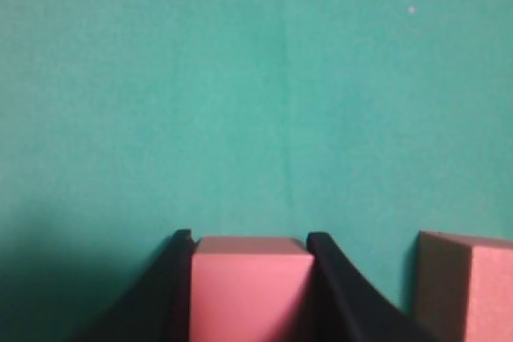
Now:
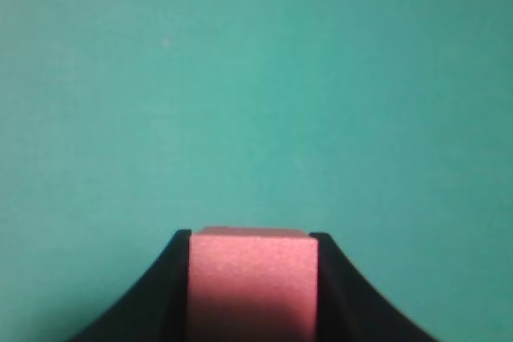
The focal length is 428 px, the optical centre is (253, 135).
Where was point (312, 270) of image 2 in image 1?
moved
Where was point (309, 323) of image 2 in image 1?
moved
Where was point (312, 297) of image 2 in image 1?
moved
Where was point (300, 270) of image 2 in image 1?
moved
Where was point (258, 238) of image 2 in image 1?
moved
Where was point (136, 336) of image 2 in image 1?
on the gripper
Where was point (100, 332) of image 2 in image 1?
on the gripper
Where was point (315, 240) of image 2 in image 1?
on the gripper
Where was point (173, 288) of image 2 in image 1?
on the gripper
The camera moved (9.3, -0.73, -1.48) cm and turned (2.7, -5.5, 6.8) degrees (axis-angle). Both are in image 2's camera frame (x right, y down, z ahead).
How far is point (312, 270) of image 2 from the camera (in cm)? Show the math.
Same point in image 1: it moved, so can't triangulate
Depth ≈ 10.3 cm
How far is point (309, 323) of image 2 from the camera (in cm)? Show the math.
Same point in image 1: it moved, so can't triangulate
Depth ≈ 10.2 cm
